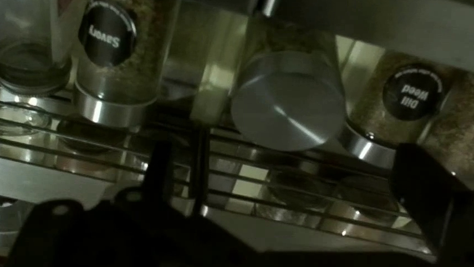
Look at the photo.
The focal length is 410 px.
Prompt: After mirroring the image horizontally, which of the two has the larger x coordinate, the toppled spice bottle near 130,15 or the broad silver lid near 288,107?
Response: the toppled spice bottle

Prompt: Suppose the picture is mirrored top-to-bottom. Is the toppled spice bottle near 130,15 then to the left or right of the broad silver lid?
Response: left

